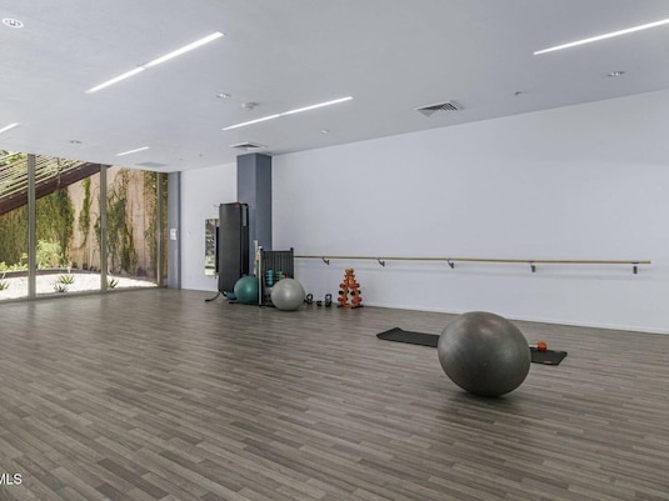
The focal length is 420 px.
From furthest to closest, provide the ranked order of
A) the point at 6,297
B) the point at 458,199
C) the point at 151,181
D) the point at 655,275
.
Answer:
the point at 151,181, the point at 6,297, the point at 458,199, the point at 655,275

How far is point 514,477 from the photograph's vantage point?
6.95ft

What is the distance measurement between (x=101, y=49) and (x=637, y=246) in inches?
260

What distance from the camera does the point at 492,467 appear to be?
7.28 ft

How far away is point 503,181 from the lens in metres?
6.42

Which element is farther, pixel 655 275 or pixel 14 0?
pixel 655 275

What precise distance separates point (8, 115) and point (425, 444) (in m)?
7.18

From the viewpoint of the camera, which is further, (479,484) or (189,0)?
(189,0)

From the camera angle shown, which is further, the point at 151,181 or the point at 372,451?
the point at 151,181

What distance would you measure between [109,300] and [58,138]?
11.0ft

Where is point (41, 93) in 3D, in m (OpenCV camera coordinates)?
(-3.66, -1.97, 5.32)

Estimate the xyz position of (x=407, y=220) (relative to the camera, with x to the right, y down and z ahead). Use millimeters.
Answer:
(1275, -527, 7377)

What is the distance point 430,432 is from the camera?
264 centimetres

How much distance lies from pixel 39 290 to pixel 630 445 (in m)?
10.4

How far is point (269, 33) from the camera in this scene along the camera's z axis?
3831mm

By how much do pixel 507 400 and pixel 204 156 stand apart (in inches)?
313

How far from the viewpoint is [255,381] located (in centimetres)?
362

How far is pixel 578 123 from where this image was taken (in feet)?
19.2

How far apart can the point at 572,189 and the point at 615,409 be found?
3.76 metres

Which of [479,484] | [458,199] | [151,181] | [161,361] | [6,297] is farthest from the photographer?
[151,181]

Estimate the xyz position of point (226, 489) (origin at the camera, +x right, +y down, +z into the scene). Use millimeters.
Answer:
(-521, 1159, 2051)

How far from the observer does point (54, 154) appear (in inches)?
347

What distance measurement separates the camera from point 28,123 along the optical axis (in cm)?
658
